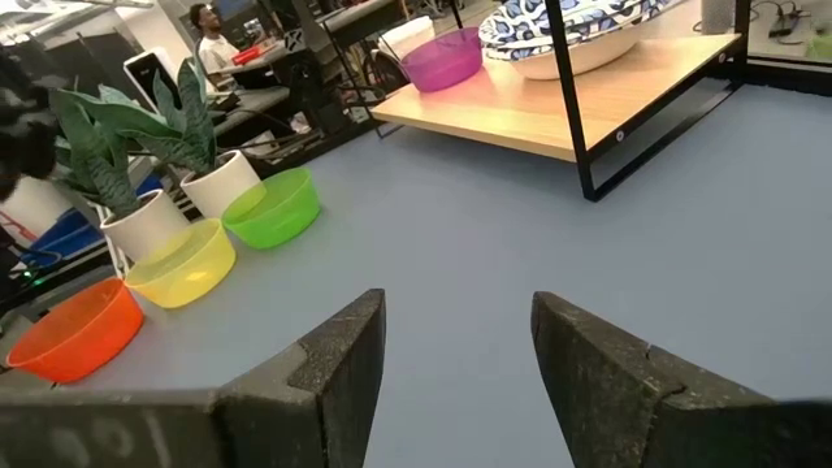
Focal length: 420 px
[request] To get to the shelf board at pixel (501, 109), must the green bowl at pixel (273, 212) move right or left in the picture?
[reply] Right.
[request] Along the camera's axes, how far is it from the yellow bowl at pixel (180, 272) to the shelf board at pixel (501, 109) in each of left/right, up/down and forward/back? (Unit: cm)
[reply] 33.2 cm to the right / 16.7 cm up / 0.2 cm back.
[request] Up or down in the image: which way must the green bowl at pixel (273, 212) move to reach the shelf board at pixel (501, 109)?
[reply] Up.
